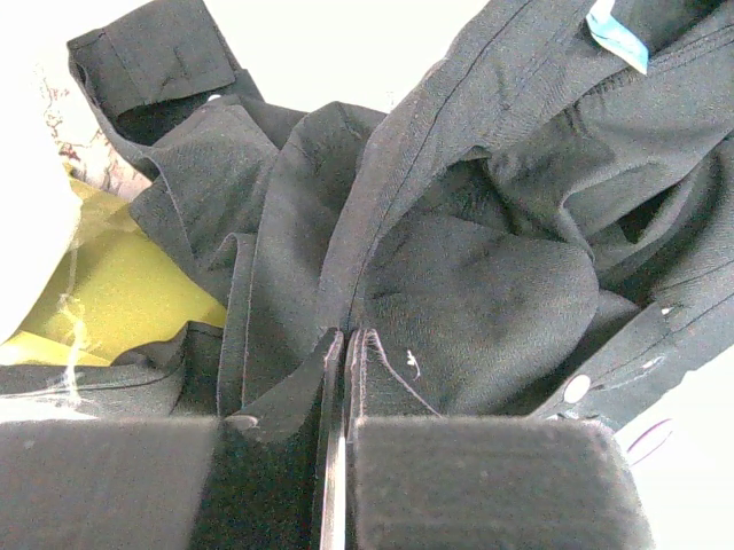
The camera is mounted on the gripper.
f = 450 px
- the green bin seen at (126, 298) distance from lens: 21 centimetres
- camera range to pixel (133, 25): 24 centimetres
- viewer distance to the shirt seen at (482, 287): 21 centimetres
- estimated 3D distance, the green bin seen at (126, 298) to the blue tag seen at (617, 29): 24 centimetres
- closer: the blue tag seen at (617, 29) or pixel (593, 427): pixel (593, 427)
- pixel (711, 489) observed depth: 46 centimetres
- real distance the shirt seen at (482, 287) to pixel (133, 25): 23 centimetres
- pixel (532, 85) vs pixel (546, 151) farther: pixel (546, 151)
